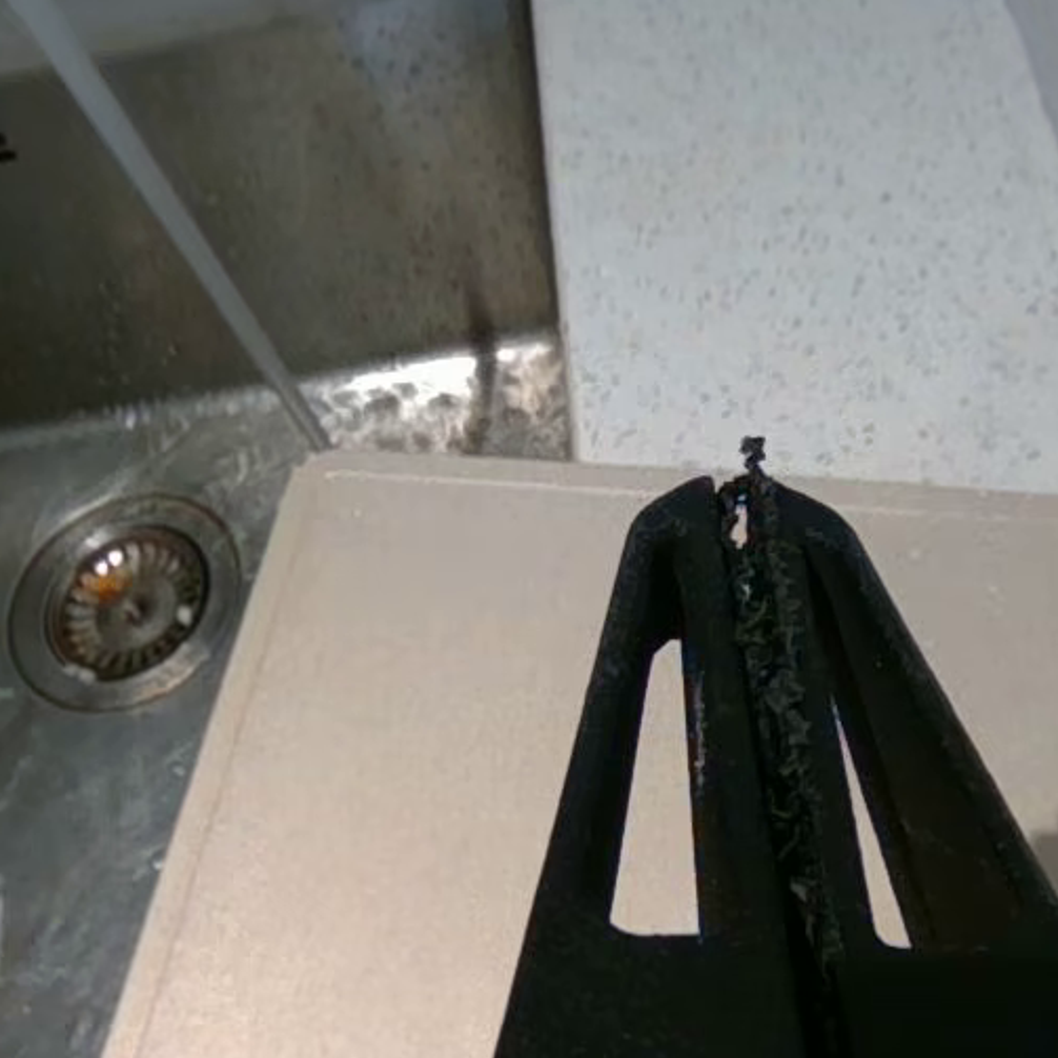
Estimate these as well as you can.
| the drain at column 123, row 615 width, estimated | 113 millimetres |
